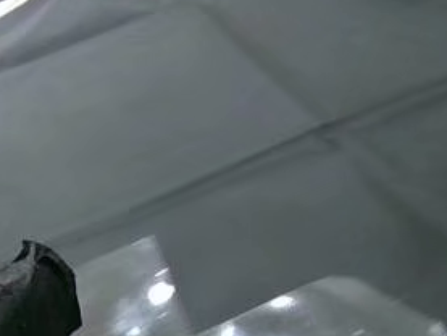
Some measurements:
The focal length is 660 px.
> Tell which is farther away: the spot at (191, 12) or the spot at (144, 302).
The spot at (191, 12) is deeper.
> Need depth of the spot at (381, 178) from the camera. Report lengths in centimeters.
Roughly 21.1 cm.
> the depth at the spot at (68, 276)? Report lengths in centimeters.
Estimated at 10.1 cm.
